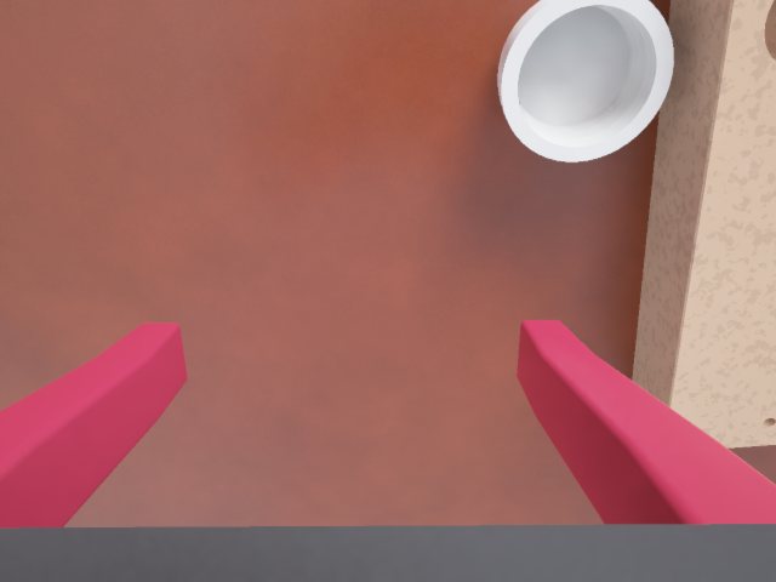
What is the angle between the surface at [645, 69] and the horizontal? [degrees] 87 deg.
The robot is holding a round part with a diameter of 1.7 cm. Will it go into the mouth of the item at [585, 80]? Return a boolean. True
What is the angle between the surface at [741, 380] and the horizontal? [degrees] 0 deg.
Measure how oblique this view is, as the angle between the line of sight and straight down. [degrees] 32 deg.
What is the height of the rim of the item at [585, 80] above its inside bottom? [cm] 1.6 cm.
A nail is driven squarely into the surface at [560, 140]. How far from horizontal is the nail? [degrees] 3 deg.
